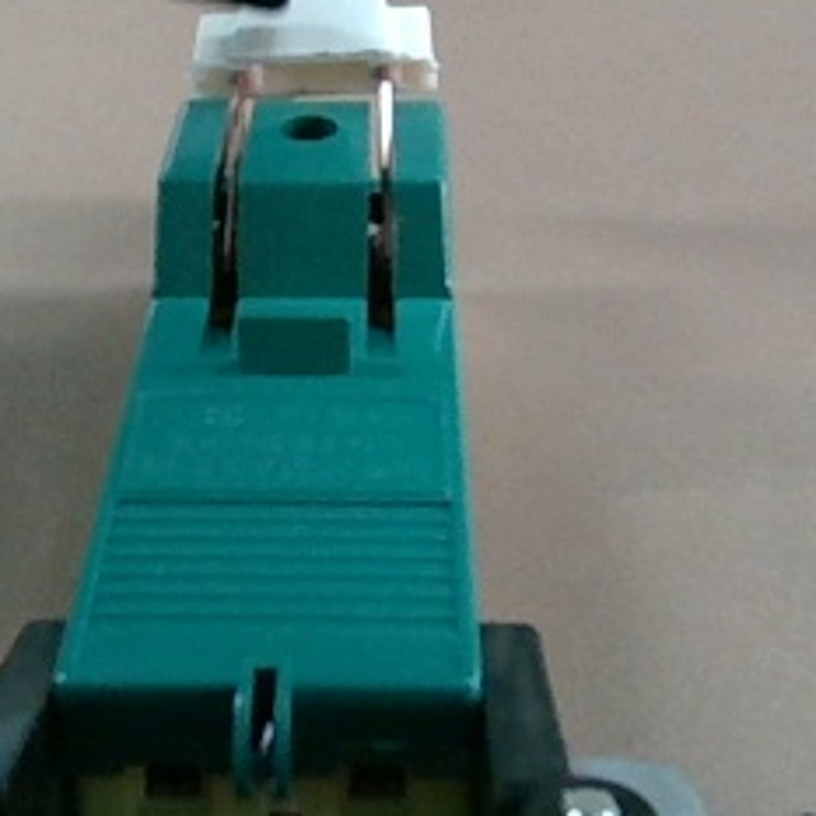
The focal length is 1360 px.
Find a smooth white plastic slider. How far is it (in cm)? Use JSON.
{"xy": [334, 33], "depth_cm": 21.4}
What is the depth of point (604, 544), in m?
0.193
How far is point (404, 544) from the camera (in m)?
0.149
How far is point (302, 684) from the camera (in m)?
0.134
